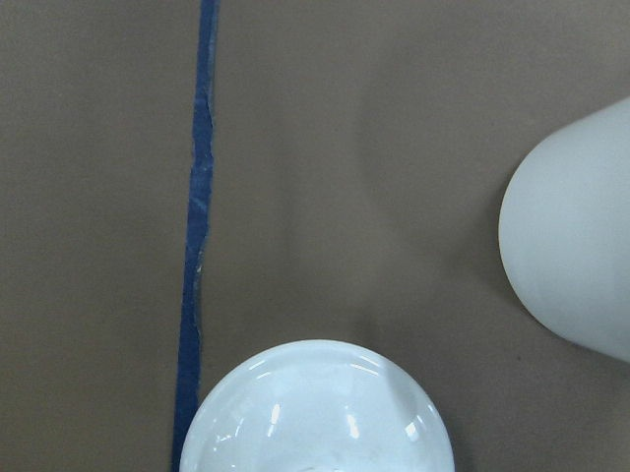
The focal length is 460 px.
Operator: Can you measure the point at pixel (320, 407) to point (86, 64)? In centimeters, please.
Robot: 17.4
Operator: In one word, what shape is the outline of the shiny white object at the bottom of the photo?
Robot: Round
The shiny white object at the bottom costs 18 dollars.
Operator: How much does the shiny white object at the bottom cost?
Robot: 18 dollars
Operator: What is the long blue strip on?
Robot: A brown surface
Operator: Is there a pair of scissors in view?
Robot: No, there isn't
